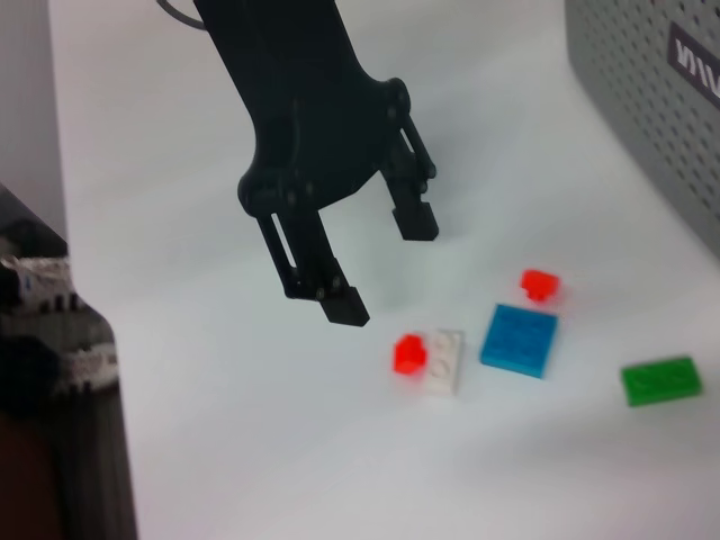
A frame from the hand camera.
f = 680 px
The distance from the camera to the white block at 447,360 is 34.3 cm.
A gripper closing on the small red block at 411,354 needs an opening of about 1.7 cm.
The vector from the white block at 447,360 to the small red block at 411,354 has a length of 1.9 cm.
